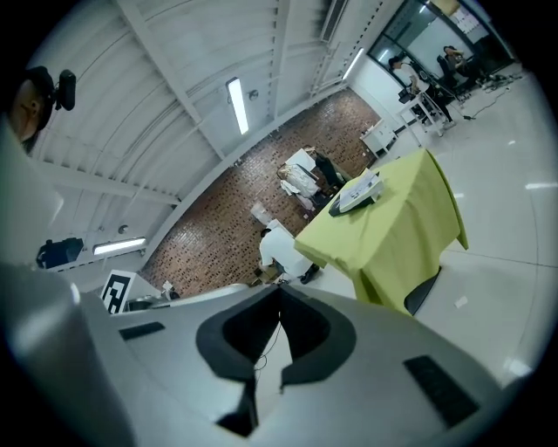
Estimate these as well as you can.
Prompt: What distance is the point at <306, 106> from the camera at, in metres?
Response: 3.114 metres.

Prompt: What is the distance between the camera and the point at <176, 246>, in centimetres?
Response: 283.7 centimetres.

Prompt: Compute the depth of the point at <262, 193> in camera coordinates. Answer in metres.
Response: 3.010 metres.

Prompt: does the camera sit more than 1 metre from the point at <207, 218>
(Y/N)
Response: Y.

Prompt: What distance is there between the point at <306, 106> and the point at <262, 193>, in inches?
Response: 118.8 inches.

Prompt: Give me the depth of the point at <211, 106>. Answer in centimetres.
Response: 155.5 centimetres.

